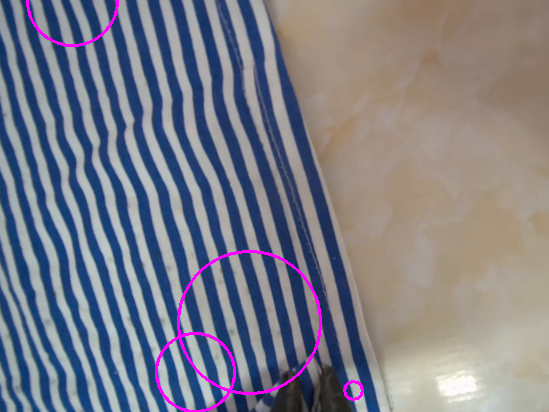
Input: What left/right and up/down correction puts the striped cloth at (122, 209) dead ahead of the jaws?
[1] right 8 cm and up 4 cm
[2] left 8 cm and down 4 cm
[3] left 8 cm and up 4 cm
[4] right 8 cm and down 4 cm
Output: 3
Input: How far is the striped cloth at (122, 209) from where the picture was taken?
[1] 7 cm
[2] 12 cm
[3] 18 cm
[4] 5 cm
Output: 2
